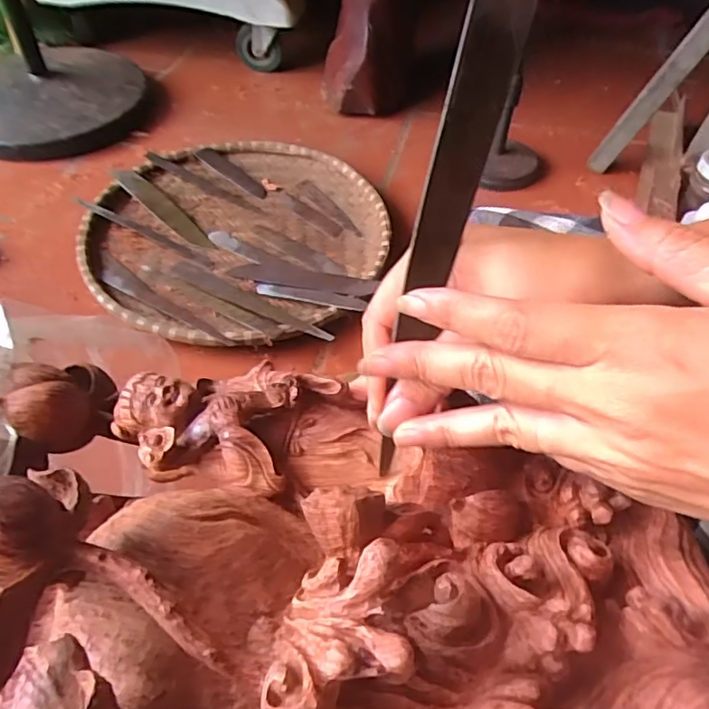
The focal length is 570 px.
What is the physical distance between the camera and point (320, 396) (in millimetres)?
274

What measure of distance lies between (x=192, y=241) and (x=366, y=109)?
1.156 ft

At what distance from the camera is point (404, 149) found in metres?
0.802

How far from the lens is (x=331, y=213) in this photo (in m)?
0.692

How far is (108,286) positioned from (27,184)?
227 millimetres

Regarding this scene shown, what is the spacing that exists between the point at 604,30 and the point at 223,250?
85.5cm

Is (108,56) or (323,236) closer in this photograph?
(323,236)

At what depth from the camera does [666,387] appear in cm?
16.8

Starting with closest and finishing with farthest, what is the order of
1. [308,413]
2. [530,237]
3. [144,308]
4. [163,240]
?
[530,237] < [308,413] < [144,308] < [163,240]

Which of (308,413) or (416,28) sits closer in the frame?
(308,413)

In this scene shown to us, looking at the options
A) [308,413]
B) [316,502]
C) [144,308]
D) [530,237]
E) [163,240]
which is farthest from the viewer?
[163,240]

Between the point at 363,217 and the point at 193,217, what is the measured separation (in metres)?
0.199

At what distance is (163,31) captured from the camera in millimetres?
913

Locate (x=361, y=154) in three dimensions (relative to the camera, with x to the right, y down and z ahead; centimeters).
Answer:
(0.9, -27.4, 78.0)

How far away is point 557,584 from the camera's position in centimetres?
20.6

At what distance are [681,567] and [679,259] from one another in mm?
121

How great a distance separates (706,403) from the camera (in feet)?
0.536

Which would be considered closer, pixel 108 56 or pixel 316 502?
pixel 316 502

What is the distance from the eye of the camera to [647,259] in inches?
7.48

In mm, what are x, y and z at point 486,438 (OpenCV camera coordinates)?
(51, 32, 221)

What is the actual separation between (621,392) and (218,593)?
0.137m

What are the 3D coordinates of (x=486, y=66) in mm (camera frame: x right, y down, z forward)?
(46, -101, 200)

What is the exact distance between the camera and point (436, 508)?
234 millimetres
